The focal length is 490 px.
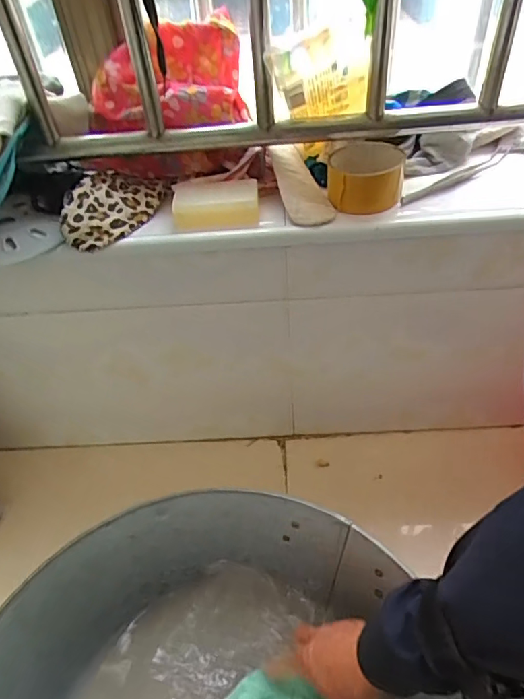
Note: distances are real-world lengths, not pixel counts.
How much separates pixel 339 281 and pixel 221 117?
23.5 cm

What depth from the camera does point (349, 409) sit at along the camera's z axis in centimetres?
74.9

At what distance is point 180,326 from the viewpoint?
636 mm

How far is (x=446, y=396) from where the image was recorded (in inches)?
29.48

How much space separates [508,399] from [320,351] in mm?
315

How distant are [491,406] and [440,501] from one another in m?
0.168

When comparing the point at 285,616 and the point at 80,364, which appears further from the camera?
the point at 80,364

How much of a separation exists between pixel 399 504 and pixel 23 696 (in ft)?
1.674

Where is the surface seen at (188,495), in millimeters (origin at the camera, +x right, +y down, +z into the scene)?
(-85, 169, 569)

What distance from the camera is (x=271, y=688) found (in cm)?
53.3

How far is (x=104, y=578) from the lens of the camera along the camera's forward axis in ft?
1.879

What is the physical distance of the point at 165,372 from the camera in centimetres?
70.2

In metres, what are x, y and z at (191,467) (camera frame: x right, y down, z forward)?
(-0.108, 0.181, 0.756)

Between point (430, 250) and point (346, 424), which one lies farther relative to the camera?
point (346, 424)

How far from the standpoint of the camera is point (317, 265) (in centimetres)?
57.5

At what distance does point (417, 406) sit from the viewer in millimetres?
758

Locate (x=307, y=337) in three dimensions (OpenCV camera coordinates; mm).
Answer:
(60, -17, 653)

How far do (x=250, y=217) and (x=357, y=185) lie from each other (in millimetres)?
126

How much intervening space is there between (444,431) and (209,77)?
2.003ft

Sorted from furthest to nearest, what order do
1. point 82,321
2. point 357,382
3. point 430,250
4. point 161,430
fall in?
point 161,430 > point 357,382 > point 82,321 > point 430,250

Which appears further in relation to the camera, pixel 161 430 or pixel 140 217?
pixel 161 430

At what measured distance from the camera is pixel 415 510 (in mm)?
706

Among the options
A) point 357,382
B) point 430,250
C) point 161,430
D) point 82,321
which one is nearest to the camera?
point 430,250
